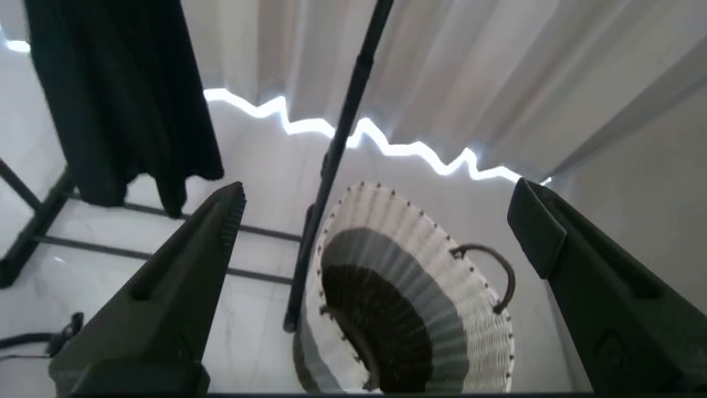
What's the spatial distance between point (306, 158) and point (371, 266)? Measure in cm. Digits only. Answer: 50.2
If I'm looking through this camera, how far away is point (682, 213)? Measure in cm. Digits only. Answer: 95.6
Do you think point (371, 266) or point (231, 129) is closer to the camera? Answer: point (371, 266)
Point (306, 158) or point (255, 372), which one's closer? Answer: point (255, 372)
